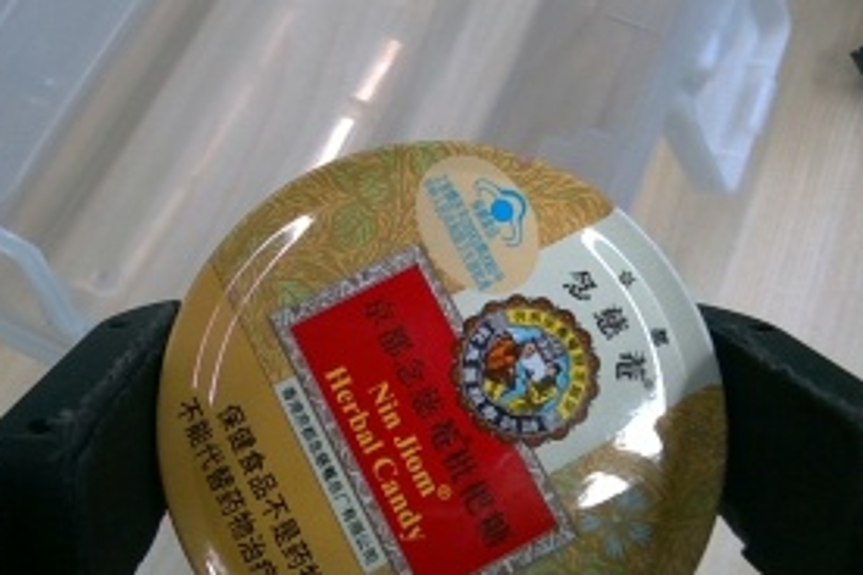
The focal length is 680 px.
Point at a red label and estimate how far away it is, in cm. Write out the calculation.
Pixel: (464, 507)
Endpoints: (353, 298), (491, 561)
Size in the image = sqrt((491 - 353)^2 + (561 - 298)^2) = 297 px
Physical size ≈ 3.4 cm
Distance from the camera = focal length * physical size / size in the image = 680 * 3.4 / 297 = 7.8 cm
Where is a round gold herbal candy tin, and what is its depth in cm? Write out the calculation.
Pixel: (439, 417)
Endpoints: (161, 407), (720, 407)
Size in the image = 720 - 161 = 559 px
Physical size ≈ 6.6 cm
Distance from the camera = focal length * physical size / size in the image = 680 * 6.6 / 559 = 8.0 cm
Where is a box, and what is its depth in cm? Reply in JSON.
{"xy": [20, 98], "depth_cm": 28.3}
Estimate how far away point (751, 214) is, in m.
0.255
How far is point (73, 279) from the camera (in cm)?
25.9
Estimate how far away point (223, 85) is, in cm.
28.0
